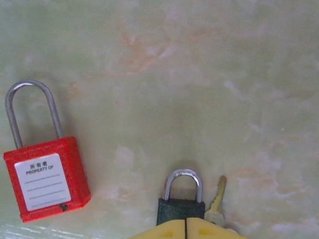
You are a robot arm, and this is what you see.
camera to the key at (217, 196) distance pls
about 0.178m

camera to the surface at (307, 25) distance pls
about 0.179m

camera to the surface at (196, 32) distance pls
about 0.180m

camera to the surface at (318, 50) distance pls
about 0.179m

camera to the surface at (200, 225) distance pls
about 0.078m

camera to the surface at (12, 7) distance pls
about 0.182m

